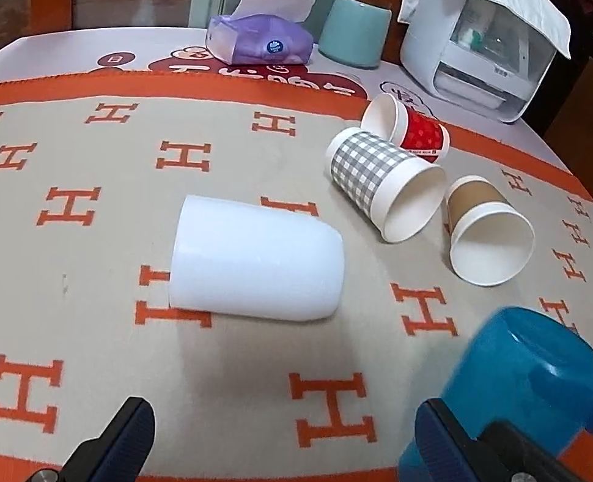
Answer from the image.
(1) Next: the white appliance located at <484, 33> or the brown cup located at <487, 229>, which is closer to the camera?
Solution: The nearer one is the brown cup.
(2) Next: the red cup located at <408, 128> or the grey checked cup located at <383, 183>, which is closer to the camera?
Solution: The nearer one is the grey checked cup.
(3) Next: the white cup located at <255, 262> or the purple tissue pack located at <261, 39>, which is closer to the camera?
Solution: The nearer one is the white cup.
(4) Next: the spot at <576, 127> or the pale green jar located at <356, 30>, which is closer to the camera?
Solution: The nearer one is the pale green jar located at <356, 30>.
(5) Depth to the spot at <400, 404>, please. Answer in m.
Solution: Depth: 0.203 m.
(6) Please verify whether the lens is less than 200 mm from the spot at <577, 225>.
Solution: no
